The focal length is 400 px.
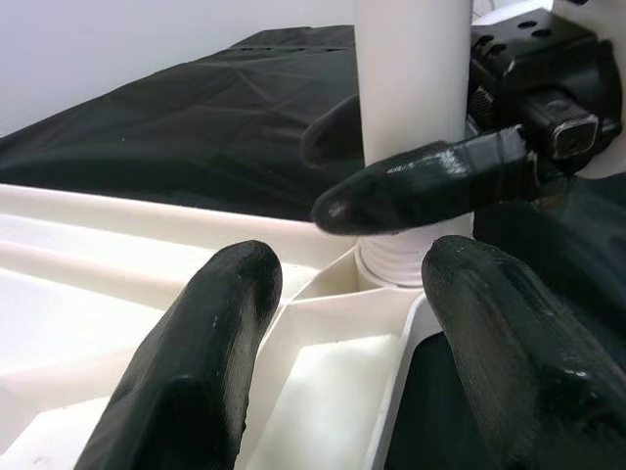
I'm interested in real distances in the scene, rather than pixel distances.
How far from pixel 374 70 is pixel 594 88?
0.221ft

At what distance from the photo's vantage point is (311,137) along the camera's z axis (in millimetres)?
197

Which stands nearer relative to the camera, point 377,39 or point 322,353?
point 377,39

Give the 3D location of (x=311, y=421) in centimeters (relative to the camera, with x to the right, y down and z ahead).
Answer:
(-0.2, 6.8, 14.3)

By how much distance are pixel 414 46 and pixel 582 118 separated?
0.173 ft

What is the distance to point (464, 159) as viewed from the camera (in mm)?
120

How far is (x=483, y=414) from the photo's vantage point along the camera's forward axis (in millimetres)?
72

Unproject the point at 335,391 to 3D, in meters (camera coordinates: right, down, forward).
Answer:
(0.007, 0.060, 0.150)

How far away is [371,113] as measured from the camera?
133 mm

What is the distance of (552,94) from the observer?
121mm

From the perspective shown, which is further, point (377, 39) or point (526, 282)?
point (377, 39)

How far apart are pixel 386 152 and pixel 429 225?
2.9 centimetres

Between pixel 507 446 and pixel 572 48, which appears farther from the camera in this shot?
pixel 572 48

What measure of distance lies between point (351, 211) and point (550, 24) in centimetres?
8.8

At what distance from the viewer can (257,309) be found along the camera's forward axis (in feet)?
0.274

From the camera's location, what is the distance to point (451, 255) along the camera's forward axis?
0.087m

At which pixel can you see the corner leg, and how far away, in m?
(411, 118), 0.126 m

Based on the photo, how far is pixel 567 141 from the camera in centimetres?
11.6
